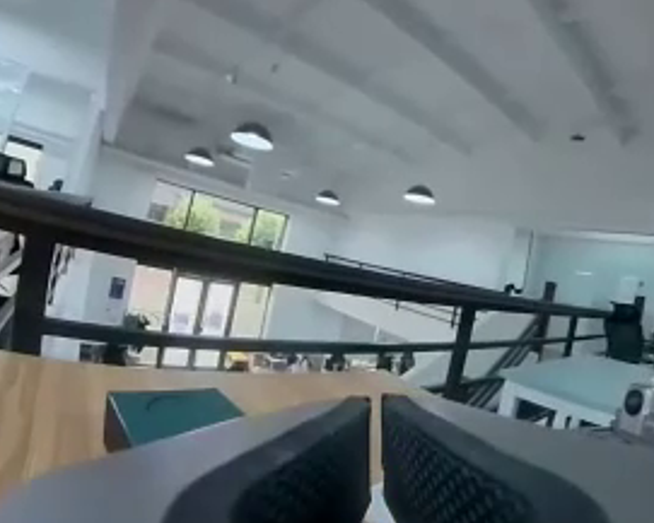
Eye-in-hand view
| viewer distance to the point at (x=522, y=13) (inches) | 103.0 |
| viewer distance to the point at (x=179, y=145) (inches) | 266.8 |
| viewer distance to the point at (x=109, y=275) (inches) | 279.1 |
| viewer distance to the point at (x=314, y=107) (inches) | 228.5 |
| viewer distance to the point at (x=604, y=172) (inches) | 171.4 |
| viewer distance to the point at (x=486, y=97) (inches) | 162.5 |
